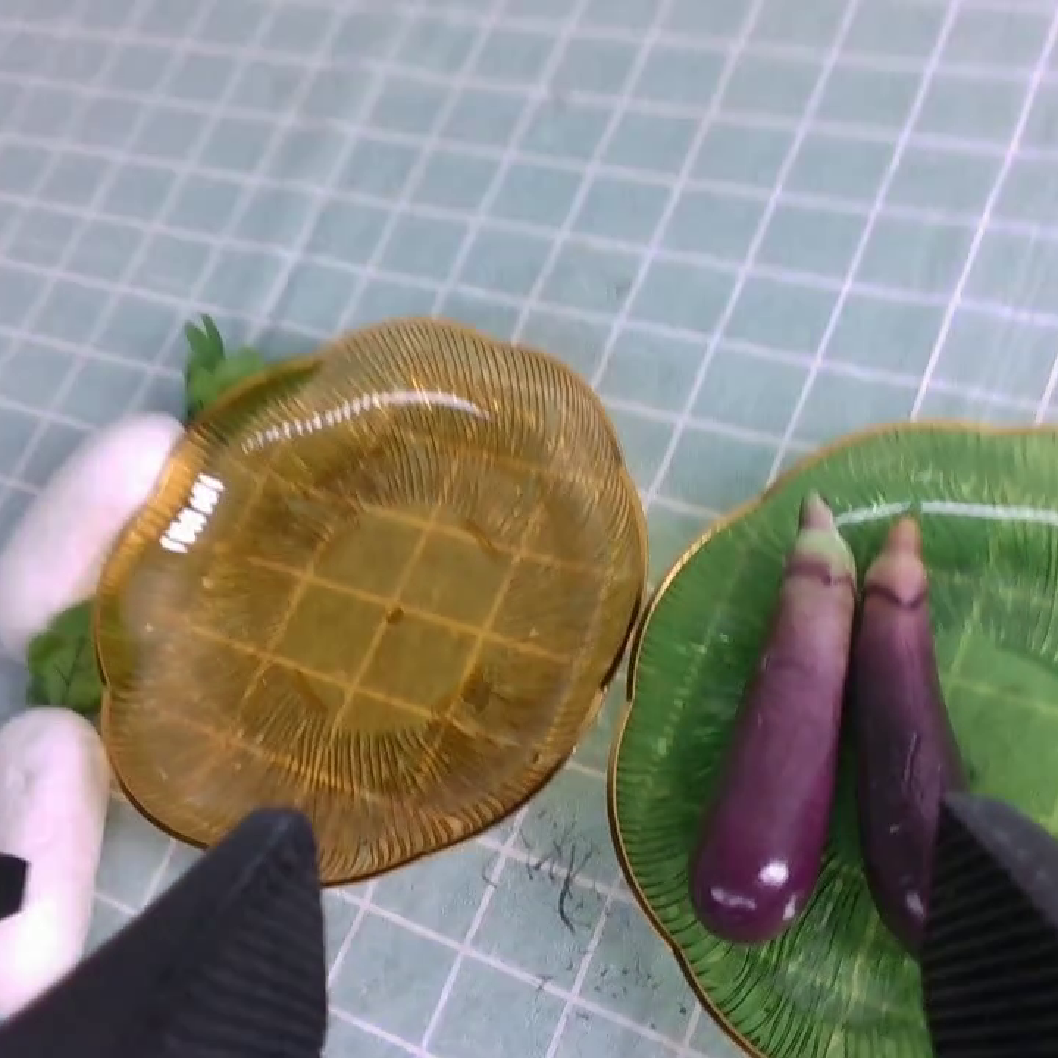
Determine the vector, in cm, from the camera's origin to the eggplant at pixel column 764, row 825, with components along x right, y down, z forward.
Answer:
[6.5, 9.4, 45.7]
